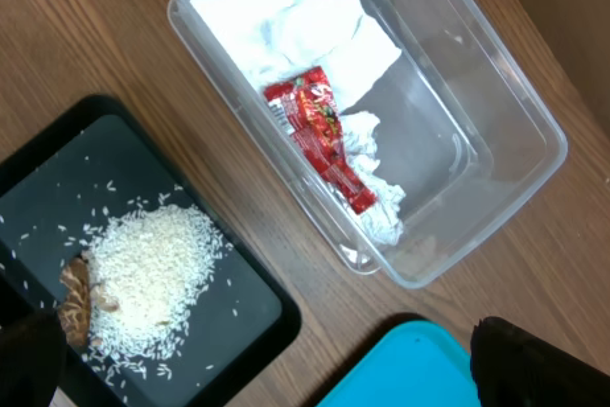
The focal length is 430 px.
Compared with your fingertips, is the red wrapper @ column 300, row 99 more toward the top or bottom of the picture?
Top.
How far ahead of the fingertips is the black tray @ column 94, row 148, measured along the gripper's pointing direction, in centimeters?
28.7 centimeters.
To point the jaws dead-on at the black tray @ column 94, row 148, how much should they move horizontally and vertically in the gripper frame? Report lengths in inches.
Left: 6.3 inches, then down: 2.7 inches.
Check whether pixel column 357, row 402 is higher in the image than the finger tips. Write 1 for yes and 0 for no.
0.
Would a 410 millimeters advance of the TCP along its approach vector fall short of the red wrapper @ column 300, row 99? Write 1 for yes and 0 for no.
0
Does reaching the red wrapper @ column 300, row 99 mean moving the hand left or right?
Right.
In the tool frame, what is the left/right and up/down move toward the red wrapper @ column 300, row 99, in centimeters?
Right: 2.5 centimeters, then down: 2.8 centimeters.
